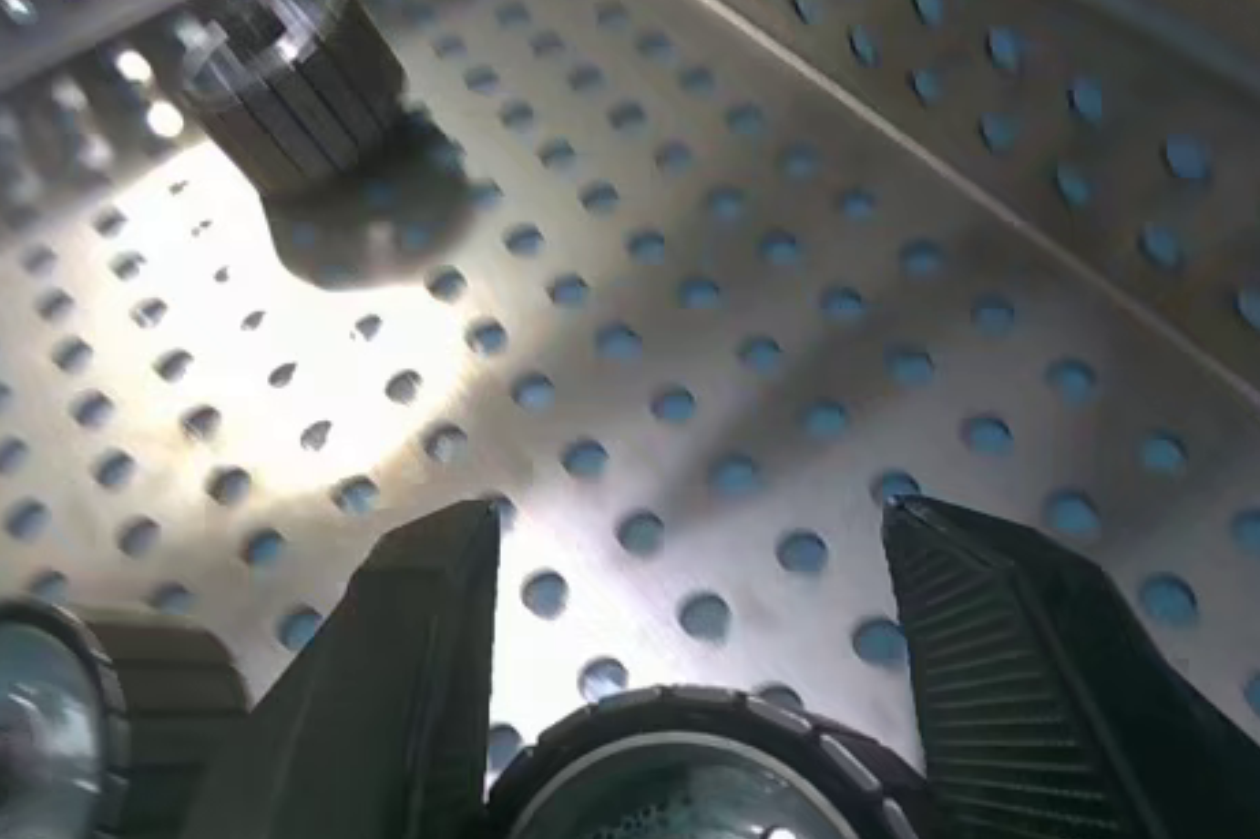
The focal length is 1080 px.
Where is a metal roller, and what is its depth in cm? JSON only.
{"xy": [293, 83], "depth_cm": 18.4}
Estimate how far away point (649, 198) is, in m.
0.18
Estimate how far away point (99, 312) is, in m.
0.19
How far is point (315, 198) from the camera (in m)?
0.20
